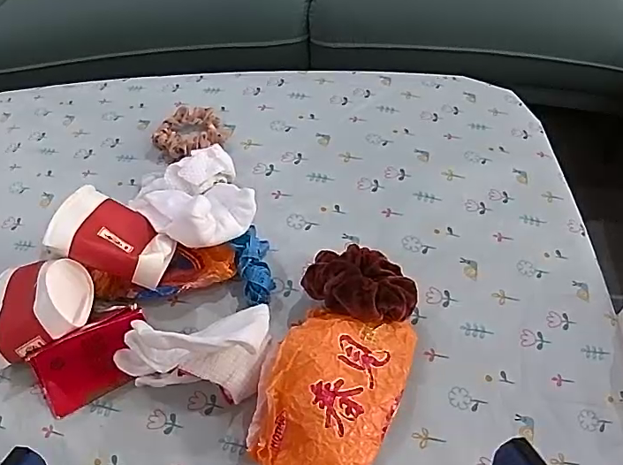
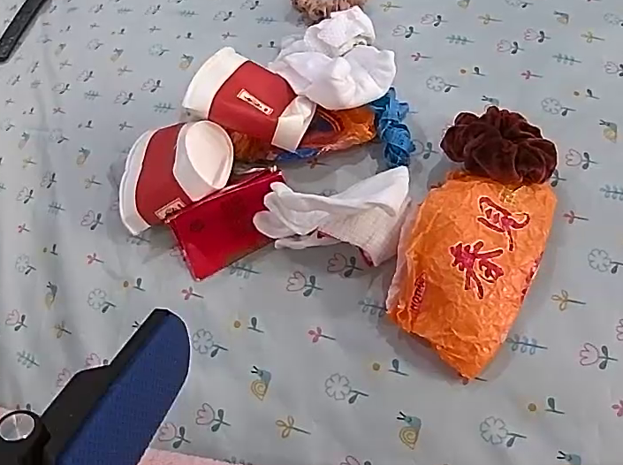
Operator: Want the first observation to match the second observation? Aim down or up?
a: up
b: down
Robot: b: down
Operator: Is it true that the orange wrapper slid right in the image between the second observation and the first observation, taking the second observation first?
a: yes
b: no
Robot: b: no
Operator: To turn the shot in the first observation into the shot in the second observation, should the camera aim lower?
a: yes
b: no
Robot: a: yes
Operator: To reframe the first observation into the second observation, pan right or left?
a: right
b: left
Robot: b: left
